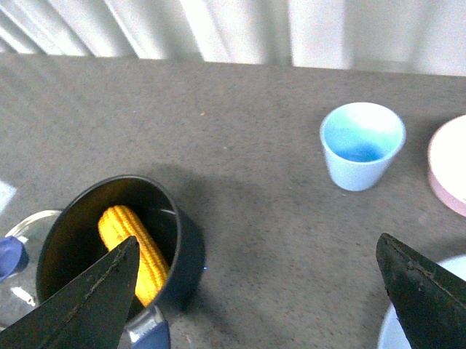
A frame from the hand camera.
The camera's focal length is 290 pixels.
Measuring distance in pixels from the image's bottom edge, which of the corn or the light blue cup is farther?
the light blue cup
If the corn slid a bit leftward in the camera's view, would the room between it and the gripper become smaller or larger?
larger
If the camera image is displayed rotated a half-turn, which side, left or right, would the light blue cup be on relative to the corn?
left
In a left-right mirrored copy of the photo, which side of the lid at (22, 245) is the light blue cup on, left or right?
left
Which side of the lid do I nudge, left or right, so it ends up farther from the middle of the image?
right
